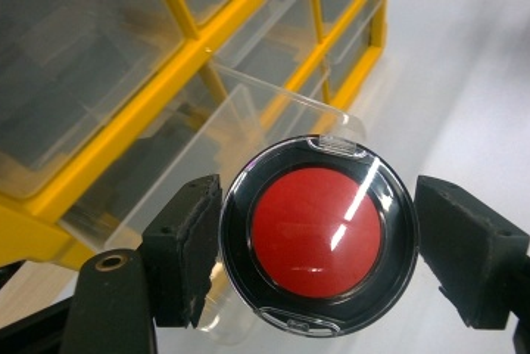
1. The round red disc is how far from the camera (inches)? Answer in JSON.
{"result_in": 3.3}
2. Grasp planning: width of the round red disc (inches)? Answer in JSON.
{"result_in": 1.3}
